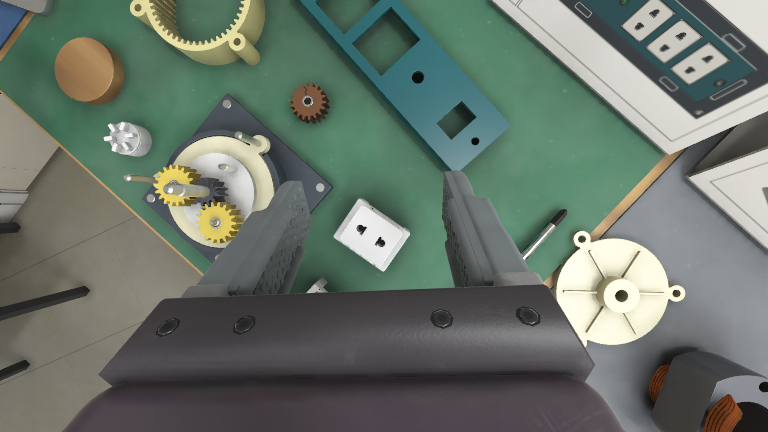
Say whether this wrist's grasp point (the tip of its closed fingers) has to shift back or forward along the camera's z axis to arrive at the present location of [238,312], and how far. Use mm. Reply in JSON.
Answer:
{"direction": "back", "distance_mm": 88}

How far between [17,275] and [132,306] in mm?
521

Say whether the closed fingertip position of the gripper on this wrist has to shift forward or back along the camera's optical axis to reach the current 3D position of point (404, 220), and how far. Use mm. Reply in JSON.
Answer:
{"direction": "forward", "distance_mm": 78}

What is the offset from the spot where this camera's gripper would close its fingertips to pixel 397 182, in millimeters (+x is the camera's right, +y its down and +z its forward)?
(16, -18, 77)

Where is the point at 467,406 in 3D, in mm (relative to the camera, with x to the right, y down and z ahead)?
(13, 30, 45)

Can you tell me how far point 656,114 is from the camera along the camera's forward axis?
0.201 meters

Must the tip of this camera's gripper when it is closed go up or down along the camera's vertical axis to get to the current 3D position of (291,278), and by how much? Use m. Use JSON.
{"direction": "down", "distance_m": 0.036}

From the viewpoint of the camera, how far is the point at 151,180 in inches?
8.08

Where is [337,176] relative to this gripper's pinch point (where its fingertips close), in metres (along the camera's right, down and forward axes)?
(-0.033, -0.023, 0.080)

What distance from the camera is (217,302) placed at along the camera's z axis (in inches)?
2.70

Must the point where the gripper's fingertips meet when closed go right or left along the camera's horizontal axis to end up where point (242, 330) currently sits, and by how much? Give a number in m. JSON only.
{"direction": "left", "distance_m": 0.025}

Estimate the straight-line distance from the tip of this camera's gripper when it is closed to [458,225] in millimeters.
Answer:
60

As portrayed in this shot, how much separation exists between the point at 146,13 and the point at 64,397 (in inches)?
70.31

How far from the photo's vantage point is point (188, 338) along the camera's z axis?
61 mm

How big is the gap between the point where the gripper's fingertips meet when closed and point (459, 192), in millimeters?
48

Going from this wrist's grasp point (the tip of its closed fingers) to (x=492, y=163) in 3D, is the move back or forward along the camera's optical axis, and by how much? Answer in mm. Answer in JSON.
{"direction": "forward", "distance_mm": 72}

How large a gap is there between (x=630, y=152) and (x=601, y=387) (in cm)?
18.8

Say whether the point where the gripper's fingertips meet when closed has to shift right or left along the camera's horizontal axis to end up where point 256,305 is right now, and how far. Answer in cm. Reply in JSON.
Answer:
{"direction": "left", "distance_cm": 2.5}

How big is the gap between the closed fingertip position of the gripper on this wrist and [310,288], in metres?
0.104

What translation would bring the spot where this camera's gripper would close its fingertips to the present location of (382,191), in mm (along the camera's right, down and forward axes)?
(4, -11, 78)
